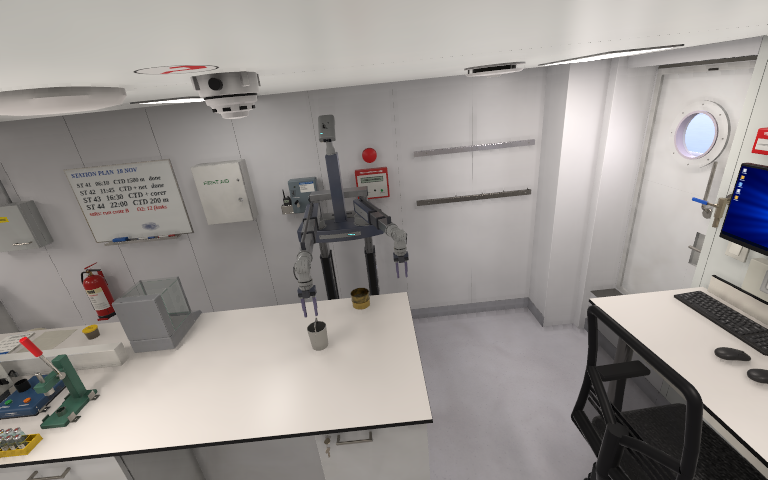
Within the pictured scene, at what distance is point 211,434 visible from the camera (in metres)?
1.286

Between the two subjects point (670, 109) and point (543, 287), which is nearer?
point (670, 109)

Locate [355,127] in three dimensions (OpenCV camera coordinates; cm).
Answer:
(-21.8, -86.2, 264.2)

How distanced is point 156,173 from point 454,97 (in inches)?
93.56

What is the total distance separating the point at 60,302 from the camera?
10.210ft

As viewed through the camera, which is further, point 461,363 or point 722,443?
point 461,363

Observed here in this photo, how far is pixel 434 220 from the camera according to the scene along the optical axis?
2.963 metres

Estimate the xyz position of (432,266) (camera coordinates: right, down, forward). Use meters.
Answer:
(0.441, 0.241, 3.134)

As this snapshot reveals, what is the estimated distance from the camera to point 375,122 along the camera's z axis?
2635 millimetres

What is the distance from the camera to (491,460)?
2017mm

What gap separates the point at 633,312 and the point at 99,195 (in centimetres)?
371.0

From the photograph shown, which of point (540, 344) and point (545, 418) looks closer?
point (545, 418)

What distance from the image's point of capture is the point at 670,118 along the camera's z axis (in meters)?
2.174

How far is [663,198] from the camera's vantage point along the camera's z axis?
2.290m

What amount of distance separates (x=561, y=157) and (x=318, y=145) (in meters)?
1.804

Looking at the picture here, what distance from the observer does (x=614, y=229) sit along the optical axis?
263.9 centimetres

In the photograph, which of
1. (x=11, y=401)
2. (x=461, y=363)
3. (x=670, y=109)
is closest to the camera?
(x=11, y=401)

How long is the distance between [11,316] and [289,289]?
2542 mm

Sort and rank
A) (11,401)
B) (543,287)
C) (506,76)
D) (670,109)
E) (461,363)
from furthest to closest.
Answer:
1. (543,287)
2. (461,363)
3. (506,76)
4. (670,109)
5. (11,401)

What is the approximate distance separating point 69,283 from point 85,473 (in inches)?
96.46

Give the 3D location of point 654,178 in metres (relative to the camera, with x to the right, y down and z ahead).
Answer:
(1.841, -0.418, 2.347)

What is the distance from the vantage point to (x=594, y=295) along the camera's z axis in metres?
2.801

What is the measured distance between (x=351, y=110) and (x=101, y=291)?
2.601m
